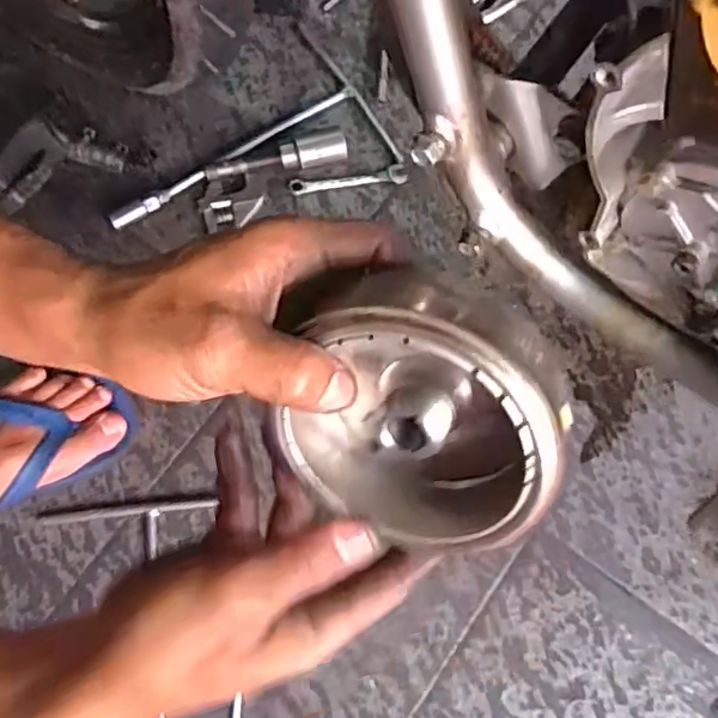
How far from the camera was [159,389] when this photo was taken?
9.67 inches

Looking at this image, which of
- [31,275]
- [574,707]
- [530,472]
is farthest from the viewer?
[574,707]

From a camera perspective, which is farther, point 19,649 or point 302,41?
point 302,41

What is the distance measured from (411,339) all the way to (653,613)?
479mm

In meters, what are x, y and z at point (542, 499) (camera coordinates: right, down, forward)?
(0.068, 0.052, 0.250)

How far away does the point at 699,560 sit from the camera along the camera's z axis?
1.948ft

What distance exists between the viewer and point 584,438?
2.055 ft

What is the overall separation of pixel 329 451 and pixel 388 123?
47.6cm

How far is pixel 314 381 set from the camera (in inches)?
9.34

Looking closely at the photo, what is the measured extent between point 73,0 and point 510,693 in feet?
2.448

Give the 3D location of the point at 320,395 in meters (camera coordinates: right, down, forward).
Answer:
(-0.014, 0.013, 0.244)

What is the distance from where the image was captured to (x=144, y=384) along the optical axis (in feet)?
0.807

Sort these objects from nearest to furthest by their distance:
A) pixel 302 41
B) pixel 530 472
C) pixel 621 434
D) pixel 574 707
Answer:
pixel 530 472, pixel 574 707, pixel 621 434, pixel 302 41

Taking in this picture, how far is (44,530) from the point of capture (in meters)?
0.592

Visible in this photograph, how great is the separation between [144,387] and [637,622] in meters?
0.508

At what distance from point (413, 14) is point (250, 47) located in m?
0.506

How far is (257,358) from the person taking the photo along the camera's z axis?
23.5cm

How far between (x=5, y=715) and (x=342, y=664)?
1.155 feet

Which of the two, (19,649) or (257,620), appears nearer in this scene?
(257,620)

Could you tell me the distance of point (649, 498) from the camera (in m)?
0.608

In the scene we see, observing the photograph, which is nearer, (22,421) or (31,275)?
(31,275)

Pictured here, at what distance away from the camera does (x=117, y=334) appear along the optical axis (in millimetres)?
249

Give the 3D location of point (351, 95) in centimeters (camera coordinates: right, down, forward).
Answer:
(-0.8, -27.2, 69.7)
